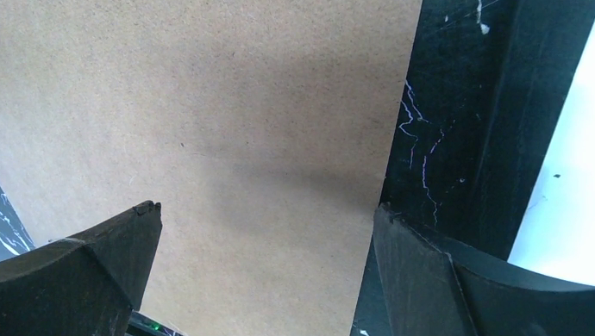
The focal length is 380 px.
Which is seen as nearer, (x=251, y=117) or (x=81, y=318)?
(x=81, y=318)

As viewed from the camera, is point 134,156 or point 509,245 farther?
point 134,156

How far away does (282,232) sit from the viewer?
0.610 ft

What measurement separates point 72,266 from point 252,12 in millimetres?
95

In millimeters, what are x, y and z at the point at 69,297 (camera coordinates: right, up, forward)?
(-52, -30, 83)

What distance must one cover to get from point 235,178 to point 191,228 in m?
0.060

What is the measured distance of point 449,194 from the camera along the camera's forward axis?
13.6 centimetres

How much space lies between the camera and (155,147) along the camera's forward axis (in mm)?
189

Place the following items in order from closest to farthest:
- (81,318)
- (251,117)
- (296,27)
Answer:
1. (81,318)
2. (296,27)
3. (251,117)

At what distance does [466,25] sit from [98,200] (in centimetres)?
23.6

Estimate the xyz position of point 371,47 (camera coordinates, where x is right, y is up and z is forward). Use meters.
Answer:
(0.023, 0.038, 0.118)

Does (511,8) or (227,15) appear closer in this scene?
(511,8)

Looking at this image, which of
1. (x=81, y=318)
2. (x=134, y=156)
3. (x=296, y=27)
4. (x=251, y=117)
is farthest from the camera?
(x=134, y=156)

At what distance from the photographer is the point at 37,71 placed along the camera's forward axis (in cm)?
19.4

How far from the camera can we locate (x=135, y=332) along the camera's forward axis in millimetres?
367

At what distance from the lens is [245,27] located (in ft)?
0.432

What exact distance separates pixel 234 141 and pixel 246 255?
76 mm

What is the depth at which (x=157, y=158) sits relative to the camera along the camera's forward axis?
19.4 cm

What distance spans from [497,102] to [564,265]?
0.205ft

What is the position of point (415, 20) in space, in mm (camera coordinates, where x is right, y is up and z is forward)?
(34, 43, 109)

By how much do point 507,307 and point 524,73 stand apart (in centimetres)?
6.9

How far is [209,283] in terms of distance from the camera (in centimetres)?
24.6

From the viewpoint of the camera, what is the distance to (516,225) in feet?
0.421
